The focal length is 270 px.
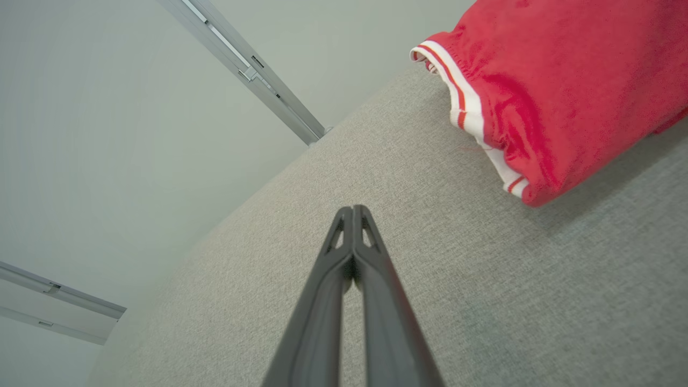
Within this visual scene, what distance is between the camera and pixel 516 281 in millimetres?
141

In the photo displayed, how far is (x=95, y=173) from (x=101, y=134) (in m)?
0.109

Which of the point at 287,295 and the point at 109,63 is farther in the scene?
the point at 109,63

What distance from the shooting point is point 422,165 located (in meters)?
0.229

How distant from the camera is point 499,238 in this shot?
0.158 m

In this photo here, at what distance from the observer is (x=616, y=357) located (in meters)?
0.104

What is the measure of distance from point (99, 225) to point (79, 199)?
0.088 m

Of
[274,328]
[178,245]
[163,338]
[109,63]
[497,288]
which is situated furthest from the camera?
[178,245]

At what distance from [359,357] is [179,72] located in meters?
0.639

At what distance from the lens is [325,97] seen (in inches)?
26.51

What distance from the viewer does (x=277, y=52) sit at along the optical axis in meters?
0.587

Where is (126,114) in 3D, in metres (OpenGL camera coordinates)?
(-0.474, 0.172, -0.571)

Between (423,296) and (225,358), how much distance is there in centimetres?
20.0

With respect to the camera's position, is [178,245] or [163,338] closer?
[163,338]

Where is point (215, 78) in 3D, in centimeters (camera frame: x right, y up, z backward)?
(-27.7, 25.2, -57.9)

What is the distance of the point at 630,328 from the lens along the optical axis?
0.106 m

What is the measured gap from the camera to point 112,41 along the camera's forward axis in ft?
1.621

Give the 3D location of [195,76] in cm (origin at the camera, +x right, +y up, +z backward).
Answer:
(-31.7, 25.3, -56.7)

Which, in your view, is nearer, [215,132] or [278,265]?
[278,265]

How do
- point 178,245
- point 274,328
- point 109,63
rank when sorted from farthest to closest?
point 178,245 → point 109,63 → point 274,328

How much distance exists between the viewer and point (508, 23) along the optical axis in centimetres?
17.0

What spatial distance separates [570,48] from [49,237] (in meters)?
1.074

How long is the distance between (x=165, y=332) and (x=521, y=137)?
1.480 ft
